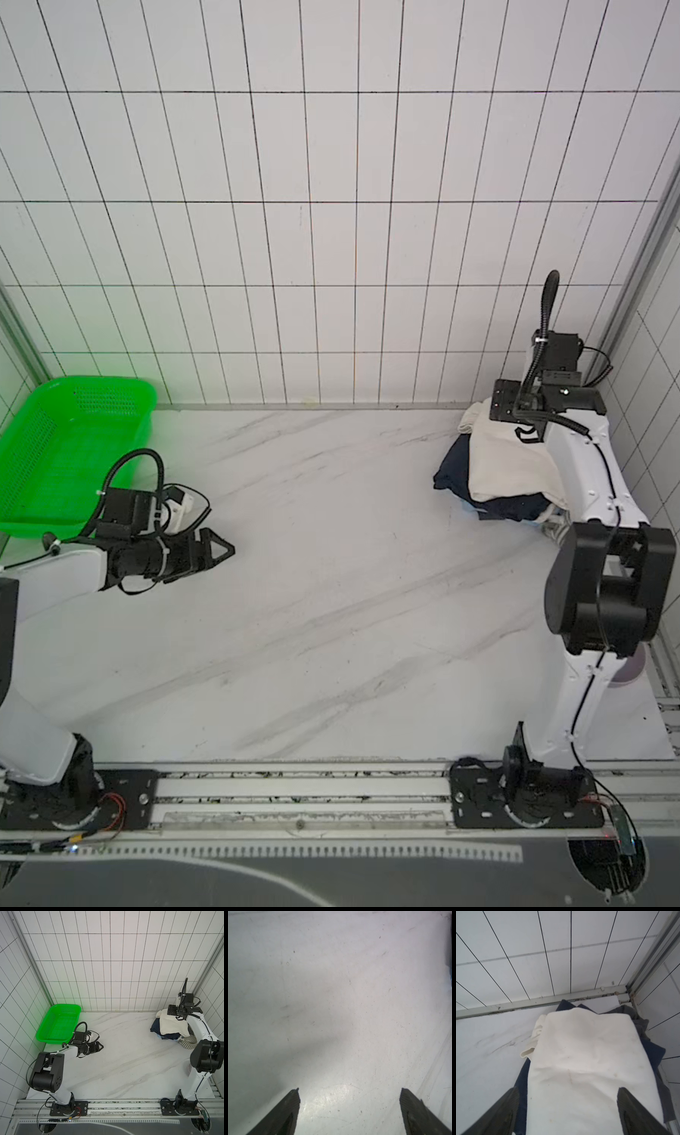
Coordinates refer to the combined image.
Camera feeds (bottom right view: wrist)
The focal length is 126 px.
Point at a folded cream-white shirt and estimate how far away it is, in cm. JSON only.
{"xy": [587, 1062], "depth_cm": 20.0}
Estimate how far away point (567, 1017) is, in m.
0.23
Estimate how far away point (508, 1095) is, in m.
0.08
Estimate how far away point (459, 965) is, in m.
0.25
